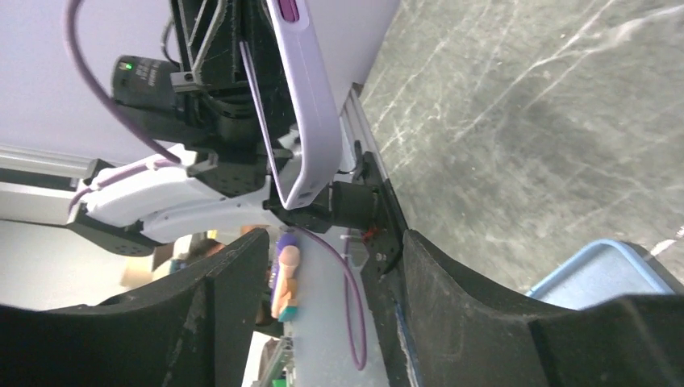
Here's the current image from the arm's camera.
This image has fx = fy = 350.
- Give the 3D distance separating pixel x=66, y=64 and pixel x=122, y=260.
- 278.4 centimetres.
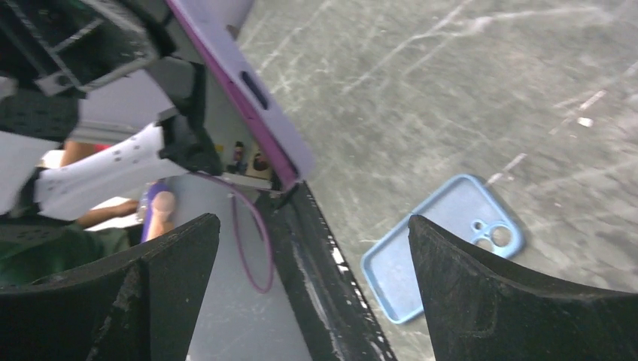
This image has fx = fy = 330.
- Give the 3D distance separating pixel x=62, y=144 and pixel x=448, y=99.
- 37.6 centimetres.
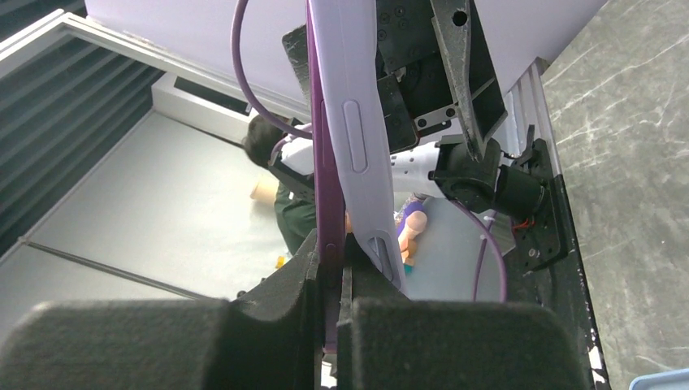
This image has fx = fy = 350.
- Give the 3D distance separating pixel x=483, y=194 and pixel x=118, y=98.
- 347.0 centimetres.
